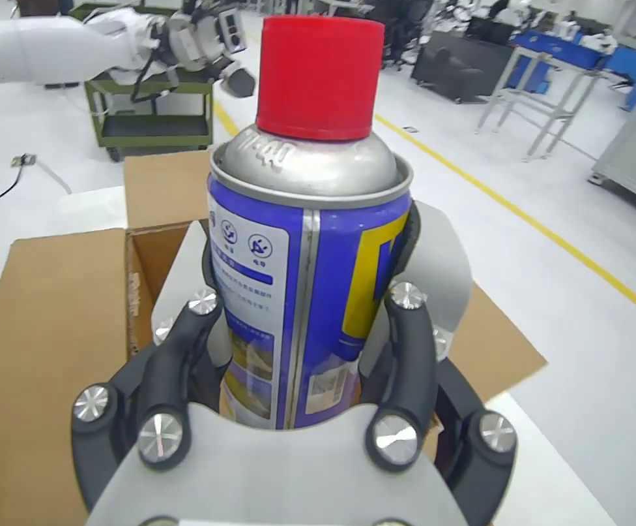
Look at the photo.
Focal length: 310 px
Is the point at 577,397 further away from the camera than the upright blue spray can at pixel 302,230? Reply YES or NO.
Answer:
YES
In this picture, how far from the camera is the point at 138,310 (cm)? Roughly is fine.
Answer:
31 cm
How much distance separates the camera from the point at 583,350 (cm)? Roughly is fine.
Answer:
143 cm
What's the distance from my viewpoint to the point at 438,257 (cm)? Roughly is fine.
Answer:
9 cm
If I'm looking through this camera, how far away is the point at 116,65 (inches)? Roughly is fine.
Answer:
16 in
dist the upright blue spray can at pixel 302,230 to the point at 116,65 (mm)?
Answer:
530 mm
